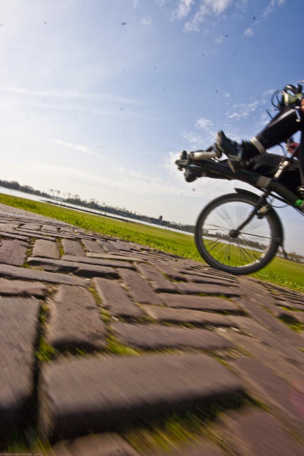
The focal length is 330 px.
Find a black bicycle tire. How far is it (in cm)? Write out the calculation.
Position in the image: (227, 267)
Edge pixels: (197, 219), (275, 252)
Span in the image = √((275 − 197)² + (252 − 219)²) = 85 px
Real span ≈ 50.8 cm
Depth = focal length × real span ÷ span in the image = 330 × 50.8 ÷ 85 = 197.2 cm
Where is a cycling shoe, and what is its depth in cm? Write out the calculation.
Position in the image: (230, 151)
Edge pixels: (217, 132), (242, 168)
Span in the image = √((242 − 217)² + (168 − 132)²) = 44 px
Real span ≈ 24.1 cm
Depth = focal length × real span ÷ span in the image = 330 × 24.1 ÷ 44 = 180.8 cm
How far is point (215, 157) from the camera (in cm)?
188.7
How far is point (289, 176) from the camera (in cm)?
181.8
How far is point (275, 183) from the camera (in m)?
1.80
